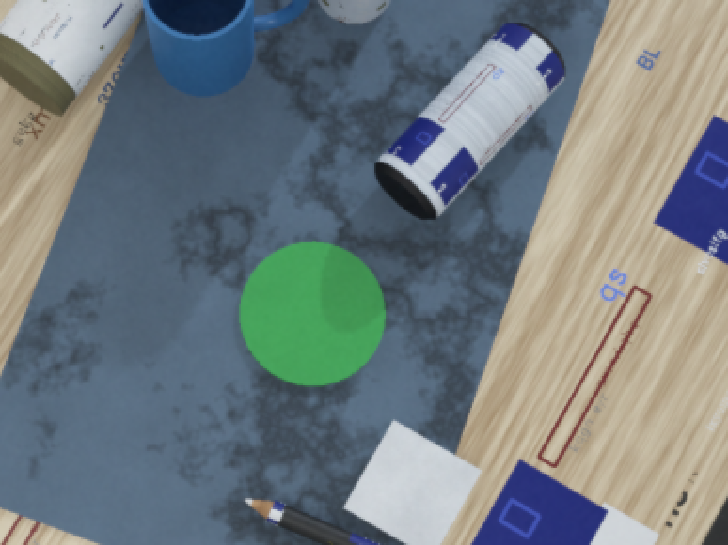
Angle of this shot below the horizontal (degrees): 78 degrees
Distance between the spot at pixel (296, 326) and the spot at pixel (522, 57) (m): 0.222 metres
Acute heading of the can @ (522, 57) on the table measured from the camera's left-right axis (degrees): 48 degrees
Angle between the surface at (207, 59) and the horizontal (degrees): 90 degrees
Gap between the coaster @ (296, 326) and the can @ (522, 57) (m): 0.044 metres
